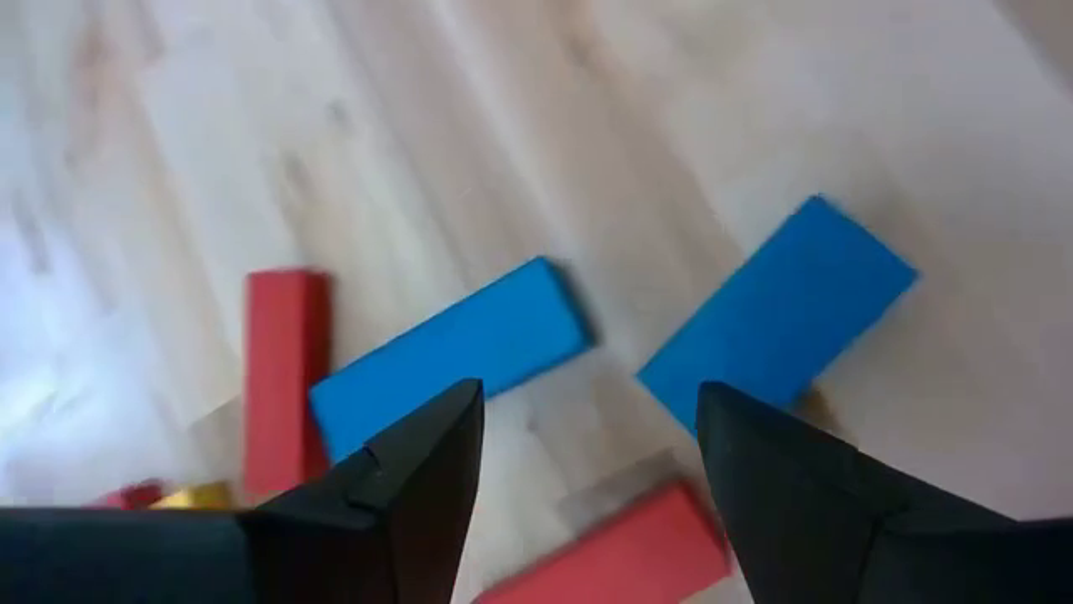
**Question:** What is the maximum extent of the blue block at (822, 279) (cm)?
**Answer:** about 5.9 cm

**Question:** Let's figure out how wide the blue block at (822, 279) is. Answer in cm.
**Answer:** about 2.9 cm

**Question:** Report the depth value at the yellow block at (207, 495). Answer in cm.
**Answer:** about 19.5 cm

